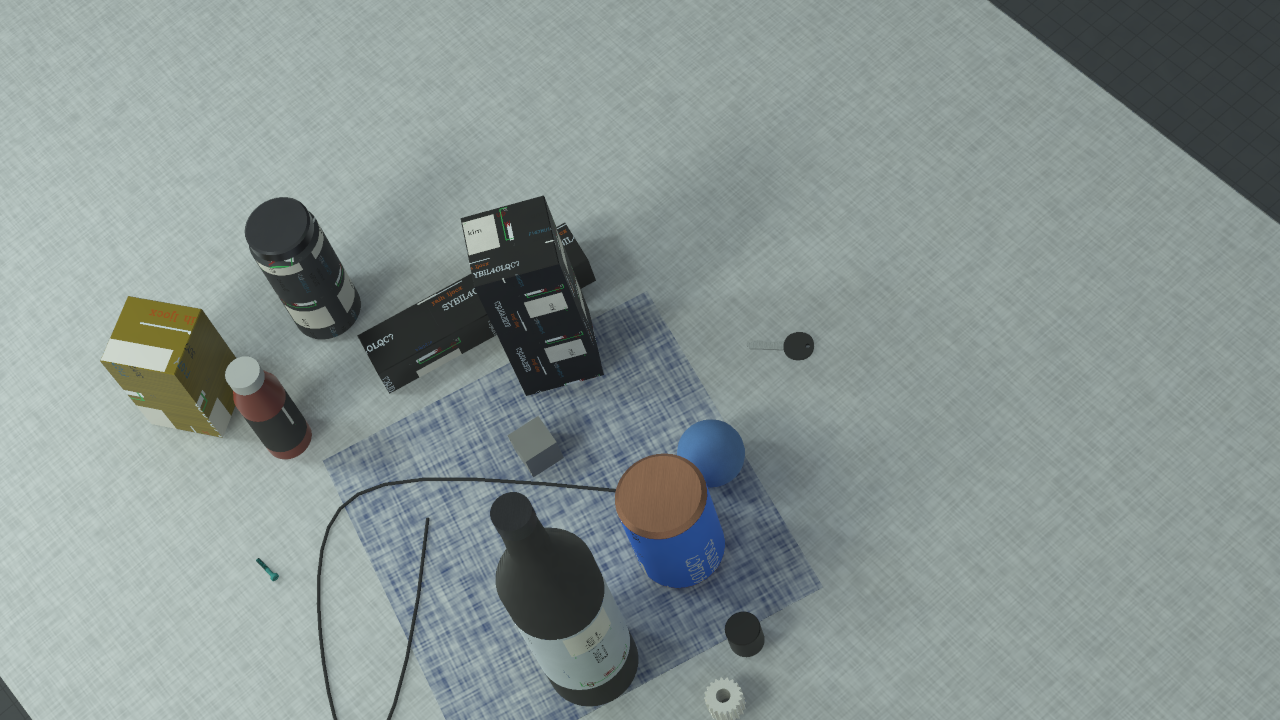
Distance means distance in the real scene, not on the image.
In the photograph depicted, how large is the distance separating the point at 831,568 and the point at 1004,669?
0.163m

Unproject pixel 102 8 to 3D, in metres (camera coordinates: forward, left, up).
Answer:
(2.231, 0.540, 0.353)

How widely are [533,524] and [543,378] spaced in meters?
0.376

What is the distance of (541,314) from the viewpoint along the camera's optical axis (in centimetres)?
182.5

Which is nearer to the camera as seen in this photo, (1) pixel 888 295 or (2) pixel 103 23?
(1) pixel 888 295

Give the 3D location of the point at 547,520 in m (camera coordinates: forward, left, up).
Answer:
(1.876, 0.078, -0.136)

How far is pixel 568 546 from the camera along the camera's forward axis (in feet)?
5.321

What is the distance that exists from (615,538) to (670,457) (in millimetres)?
129

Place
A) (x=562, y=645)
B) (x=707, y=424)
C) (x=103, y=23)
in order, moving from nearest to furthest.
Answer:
(x=562, y=645) < (x=707, y=424) < (x=103, y=23)

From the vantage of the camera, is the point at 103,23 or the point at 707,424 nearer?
the point at 707,424

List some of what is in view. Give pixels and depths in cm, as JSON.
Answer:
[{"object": "can", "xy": [670, 520], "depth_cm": 173.5}, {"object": "box", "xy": [532, 295], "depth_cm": 179.7}]

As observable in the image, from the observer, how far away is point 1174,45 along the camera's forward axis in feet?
10.118

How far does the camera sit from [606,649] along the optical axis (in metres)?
1.714

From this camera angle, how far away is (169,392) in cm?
190.5

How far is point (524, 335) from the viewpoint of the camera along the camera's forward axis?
72.76 inches

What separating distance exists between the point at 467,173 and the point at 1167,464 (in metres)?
0.692

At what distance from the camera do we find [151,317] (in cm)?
189.5

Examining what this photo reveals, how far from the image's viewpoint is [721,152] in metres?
2.022
